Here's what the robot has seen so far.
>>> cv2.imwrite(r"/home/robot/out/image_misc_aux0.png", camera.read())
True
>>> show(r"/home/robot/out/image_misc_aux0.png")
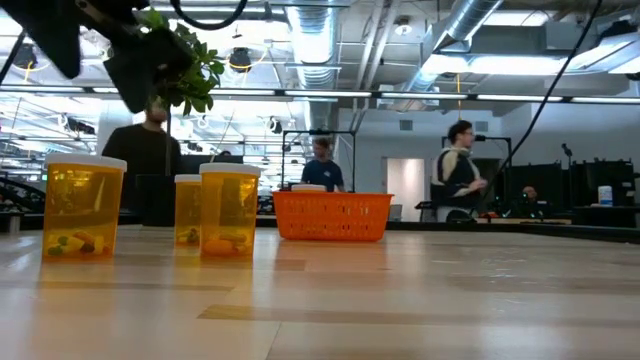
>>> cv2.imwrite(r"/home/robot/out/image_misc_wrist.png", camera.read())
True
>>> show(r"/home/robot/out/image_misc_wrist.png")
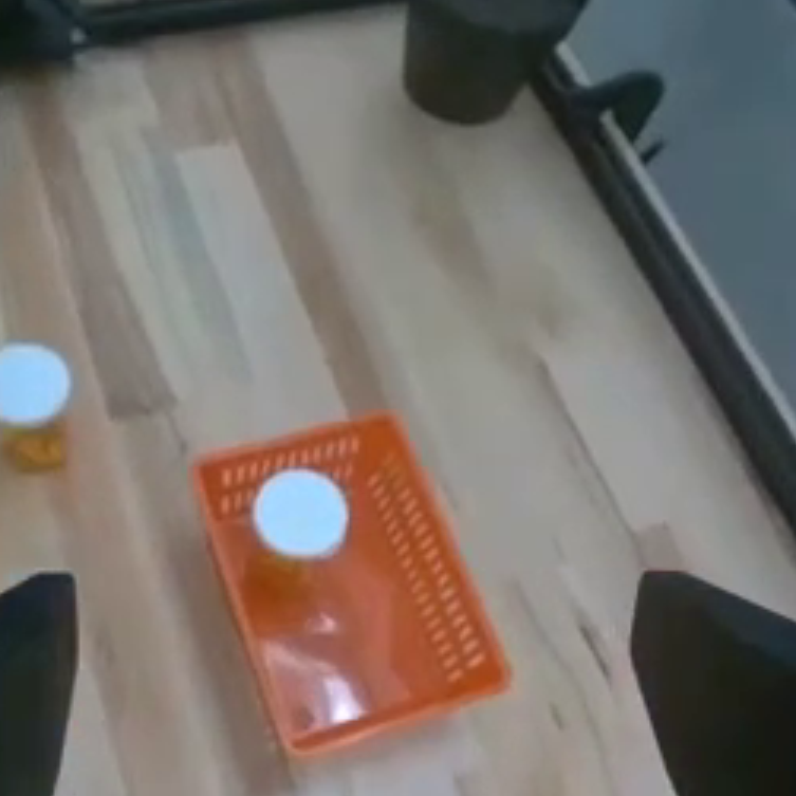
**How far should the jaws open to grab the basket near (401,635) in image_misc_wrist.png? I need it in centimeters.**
The basket near (401,635) in image_misc_wrist.png: about 11.7 cm.

